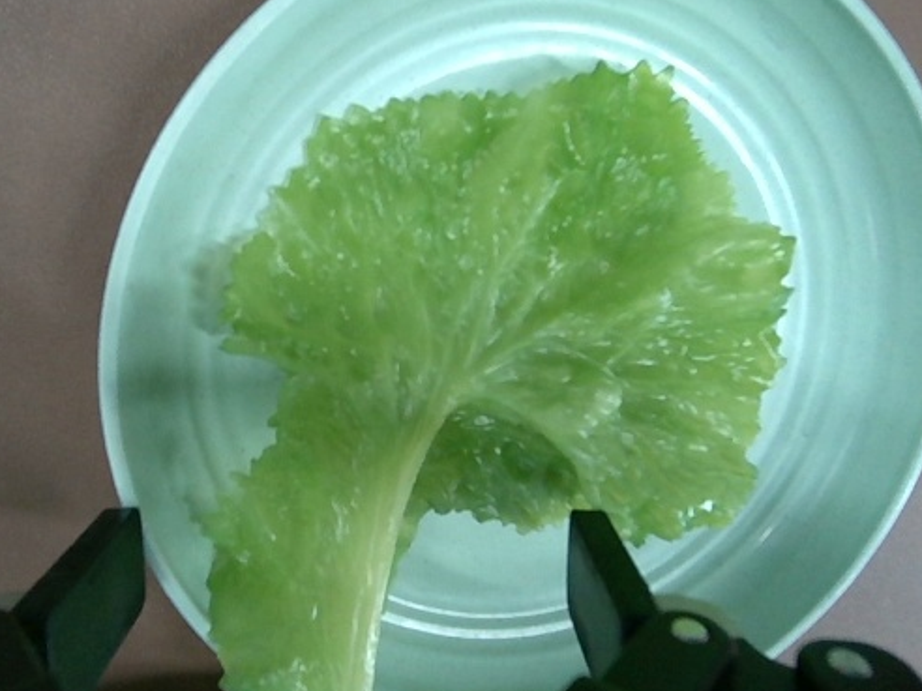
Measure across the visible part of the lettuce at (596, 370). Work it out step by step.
Actual size ~ 11.4 cm
Edge pixels: (273, 426), (782, 338)
Size in the image = sqrt((782 - 273)**2 + (426 - 338)**2) = 517 px
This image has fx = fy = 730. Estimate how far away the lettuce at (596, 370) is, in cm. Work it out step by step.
Depth = focal length * actual size / size in the image = 730 * 11.4 / 517 = 16.1 cm
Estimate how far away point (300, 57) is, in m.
0.143
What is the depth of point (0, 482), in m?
0.161
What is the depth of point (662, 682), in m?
0.093
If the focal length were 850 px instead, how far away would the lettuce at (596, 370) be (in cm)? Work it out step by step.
Depth = focal length * actual size / size in the image = 850 * 11.4 / 517 = 18.7 cm
